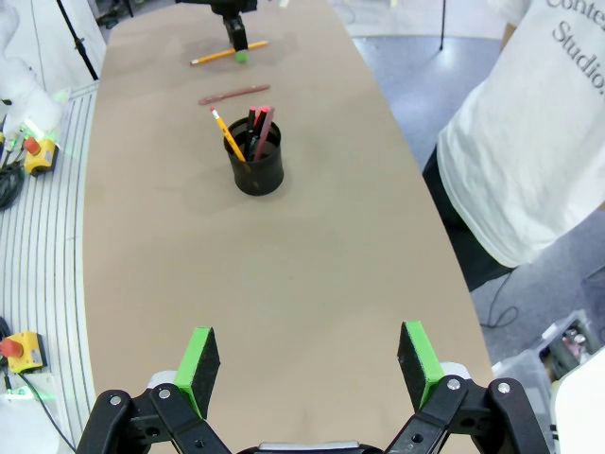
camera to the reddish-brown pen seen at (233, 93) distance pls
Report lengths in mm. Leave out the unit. 628
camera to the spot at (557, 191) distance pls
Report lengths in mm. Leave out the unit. 437
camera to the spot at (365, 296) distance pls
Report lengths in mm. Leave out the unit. 490
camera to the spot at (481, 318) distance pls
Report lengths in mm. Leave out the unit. 1389
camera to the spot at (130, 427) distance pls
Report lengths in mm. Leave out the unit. 82
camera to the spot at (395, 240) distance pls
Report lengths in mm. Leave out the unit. 522
